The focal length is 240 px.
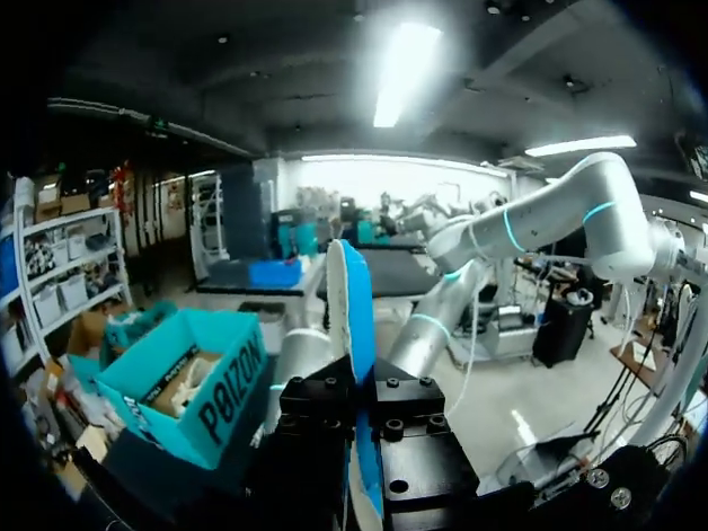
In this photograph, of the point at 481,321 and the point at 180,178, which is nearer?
the point at 481,321

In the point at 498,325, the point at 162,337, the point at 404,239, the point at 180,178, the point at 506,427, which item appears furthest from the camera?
the point at 180,178

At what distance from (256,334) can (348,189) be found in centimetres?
472.6

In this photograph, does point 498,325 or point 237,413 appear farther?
point 498,325

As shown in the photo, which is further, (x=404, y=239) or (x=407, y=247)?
(x=404, y=239)

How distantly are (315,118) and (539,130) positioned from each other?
4.147 metres

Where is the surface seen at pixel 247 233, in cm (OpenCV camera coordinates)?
(-81.1, -24.4, 168.0)

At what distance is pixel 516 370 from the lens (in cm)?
145.1

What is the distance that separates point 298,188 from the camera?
5.021 meters

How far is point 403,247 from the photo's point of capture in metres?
2.567

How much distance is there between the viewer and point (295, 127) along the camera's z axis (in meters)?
4.461

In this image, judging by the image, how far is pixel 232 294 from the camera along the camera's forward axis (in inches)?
52.29

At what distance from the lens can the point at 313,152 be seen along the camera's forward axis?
4.715 meters

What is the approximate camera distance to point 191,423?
0.251 m

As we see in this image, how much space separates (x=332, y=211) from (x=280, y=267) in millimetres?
3666

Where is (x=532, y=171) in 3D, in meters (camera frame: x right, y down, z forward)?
(3.986, -2.155, 3.944)

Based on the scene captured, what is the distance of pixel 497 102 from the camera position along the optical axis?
2317mm

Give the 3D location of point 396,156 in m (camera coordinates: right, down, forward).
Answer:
(0.872, -2.302, 4.588)

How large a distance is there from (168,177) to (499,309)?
499.7 cm

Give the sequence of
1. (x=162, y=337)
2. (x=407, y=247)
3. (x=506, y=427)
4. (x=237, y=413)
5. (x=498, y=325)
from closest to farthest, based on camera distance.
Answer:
(x=237, y=413)
(x=162, y=337)
(x=506, y=427)
(x=498, y=325)
(x=407, y=247)

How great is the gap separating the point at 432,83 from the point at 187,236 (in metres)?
4.567

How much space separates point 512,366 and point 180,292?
4.489m

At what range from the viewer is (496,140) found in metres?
3.669
